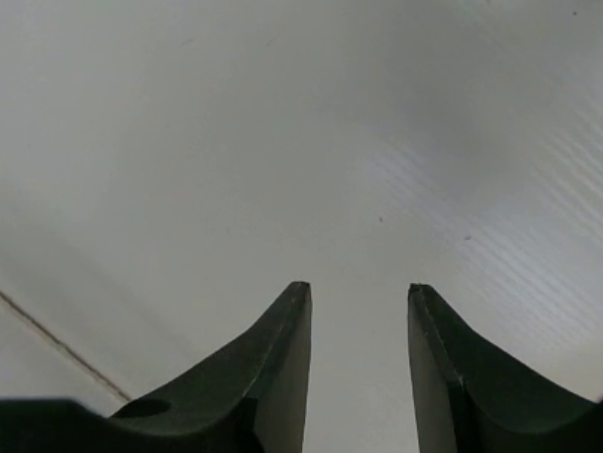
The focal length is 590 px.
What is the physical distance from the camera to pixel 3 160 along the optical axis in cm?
35.9

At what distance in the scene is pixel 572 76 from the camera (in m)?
0.213

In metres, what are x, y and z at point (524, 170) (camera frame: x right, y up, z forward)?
(0.094, 0.023, 0.236)

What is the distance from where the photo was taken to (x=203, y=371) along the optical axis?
0.304ft

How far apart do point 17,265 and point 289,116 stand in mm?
228

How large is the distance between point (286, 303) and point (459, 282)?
0.538 ft

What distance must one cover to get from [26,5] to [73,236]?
5.12 inches

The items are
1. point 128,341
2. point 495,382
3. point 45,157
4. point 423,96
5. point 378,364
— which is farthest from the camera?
point 128,341

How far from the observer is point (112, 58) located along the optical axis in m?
0.297

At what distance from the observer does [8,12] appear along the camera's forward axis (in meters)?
0.311

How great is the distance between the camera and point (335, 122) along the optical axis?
0.862 ft

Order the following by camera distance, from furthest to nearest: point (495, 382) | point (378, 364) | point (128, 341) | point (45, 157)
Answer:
point (128, 341)
point (45, 157)
point (378, 364)
point (495, 382)

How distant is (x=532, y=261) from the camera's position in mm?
252

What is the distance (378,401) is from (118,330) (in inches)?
6.75

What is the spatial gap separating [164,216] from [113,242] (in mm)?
44

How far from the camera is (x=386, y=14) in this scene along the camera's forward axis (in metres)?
0.233

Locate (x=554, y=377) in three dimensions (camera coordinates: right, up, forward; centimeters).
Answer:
(12.2, -7.3, 27.3)

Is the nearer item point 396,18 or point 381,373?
point 396,18

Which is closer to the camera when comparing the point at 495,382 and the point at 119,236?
the point at 495,382

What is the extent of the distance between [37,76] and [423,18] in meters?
0.209

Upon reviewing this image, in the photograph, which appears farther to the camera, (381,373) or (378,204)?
(381,373)

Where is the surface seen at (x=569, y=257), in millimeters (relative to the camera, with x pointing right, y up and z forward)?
(117, -13, 244)

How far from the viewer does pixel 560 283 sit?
251 millimetres
